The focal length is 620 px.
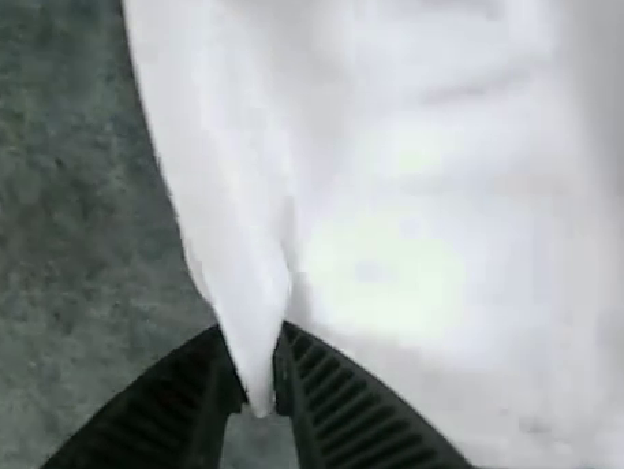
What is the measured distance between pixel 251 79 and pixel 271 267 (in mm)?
38

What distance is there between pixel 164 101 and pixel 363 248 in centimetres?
4.8

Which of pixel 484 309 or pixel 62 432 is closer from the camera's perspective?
pixel 484 309

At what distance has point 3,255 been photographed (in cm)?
13.5

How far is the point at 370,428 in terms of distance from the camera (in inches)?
3.89

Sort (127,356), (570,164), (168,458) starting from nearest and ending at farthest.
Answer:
(168,458) < (570,164) < (127,356)

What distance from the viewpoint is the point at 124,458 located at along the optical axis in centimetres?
9.1

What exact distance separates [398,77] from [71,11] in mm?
59

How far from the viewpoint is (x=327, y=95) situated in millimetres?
115

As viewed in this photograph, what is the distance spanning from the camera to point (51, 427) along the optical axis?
15.8cm

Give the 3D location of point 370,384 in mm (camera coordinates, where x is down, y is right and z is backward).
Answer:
(27, 10, -110)

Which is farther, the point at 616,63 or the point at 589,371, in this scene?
the point at 589,371

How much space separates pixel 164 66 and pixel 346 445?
0.07 meters

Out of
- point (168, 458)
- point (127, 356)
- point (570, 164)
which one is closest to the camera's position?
point (168, 458)

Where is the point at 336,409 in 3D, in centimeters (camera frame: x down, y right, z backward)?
(3.0, 0.4, -10.4)

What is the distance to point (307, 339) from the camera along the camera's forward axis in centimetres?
12.4

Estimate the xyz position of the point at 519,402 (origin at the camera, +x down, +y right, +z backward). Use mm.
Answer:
(38, 47, -139)

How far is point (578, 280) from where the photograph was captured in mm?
128

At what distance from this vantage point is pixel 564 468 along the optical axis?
147mm

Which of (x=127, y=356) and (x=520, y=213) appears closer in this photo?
(x=520, y=213)

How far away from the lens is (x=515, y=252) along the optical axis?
0.13m

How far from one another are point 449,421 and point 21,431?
4.28 inches

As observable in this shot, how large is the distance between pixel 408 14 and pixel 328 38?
1.4cm
